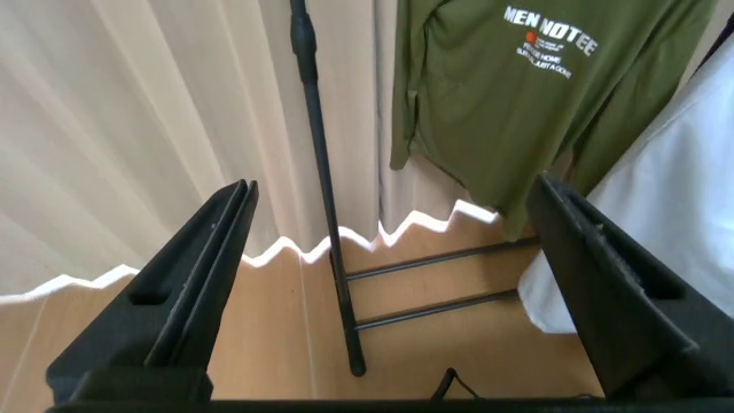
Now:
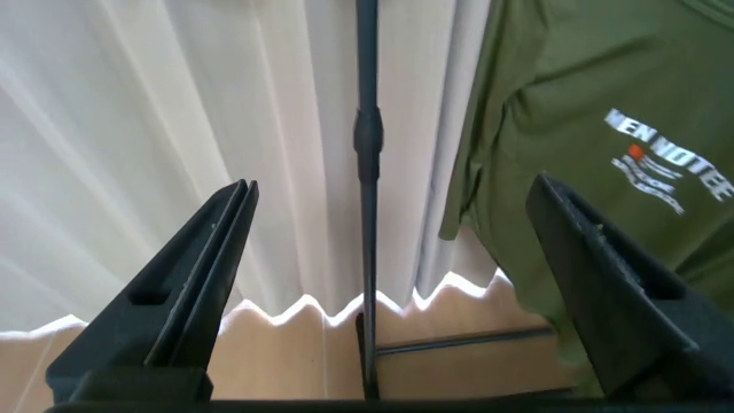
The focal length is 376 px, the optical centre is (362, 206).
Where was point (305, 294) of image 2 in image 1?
[282, 236]
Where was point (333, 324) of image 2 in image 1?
[309, 260]
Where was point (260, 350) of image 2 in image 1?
[246, 289]
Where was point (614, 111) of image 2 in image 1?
[509, 8]
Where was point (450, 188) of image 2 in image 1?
[398, 113]
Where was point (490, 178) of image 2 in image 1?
[427, 101]
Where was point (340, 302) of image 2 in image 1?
[313, 238]
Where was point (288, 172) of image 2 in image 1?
[253, 111]
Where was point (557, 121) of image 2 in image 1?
[470, 27]
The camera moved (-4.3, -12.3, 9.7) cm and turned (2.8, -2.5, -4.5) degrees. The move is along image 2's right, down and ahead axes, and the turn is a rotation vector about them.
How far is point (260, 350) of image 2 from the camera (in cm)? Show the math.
Match in image 1: (246, 289)
Lens distortion: small
Corrected for the turn = (246, 289) rotated by (-2.8, 2.5, 4.5) degrees = (256, 299)
Disparity in y = 299 − 350 = -51 px
Pixels from centre = 299 − 206 = 93 px
Depth = (focal length × move down − pixels from centre × move ahead) / disparity = (376 × (-12.3) − 93 × 9.7) / (-51) = (-4624.8 − 902.1) / (-51) = -5526.9 / (-51) = 108.4 cm
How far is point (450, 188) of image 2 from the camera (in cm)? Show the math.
Match in image 1: (398, 113)
Lens distortion: small
Corrected for the turn = (398, 113) rotated by (-2.8, 2.5, 4.5) degrees = (421, 136)
Disparity in y = 136 − 188 = -52 px
Pixels from centre = 136 − 206 = -70 px
Depth = (focal length × move down − pixels from centre × move ahead) / disparity = (376 × (-12.3) − (-70) × 9.7) / (-52) = (-4624.8 − (-679)) / (-52) = -3945.8 / (-52) = 75.9 cm
